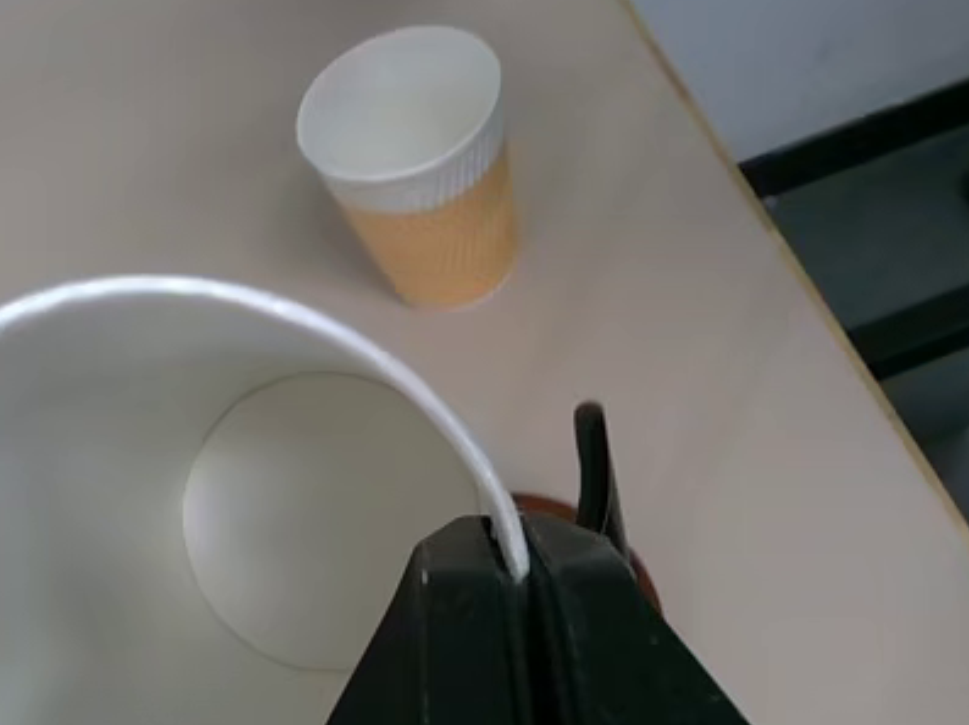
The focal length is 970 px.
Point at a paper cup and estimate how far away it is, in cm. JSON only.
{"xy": [403, 115], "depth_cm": 31.3}
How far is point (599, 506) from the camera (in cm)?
18.0
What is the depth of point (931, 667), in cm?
27.7
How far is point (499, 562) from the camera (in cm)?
8.1
